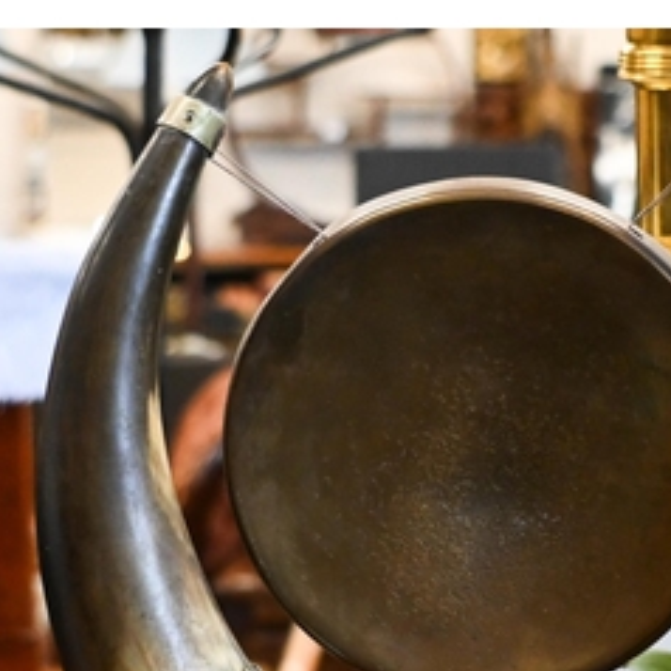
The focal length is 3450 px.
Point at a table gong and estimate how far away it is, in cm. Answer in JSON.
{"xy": [477, 565], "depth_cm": 114.1}
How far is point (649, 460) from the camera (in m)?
1.127
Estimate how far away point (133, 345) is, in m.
1.134
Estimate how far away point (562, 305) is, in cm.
111.4
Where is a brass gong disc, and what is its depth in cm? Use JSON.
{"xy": [483, 438], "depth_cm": 113.1}
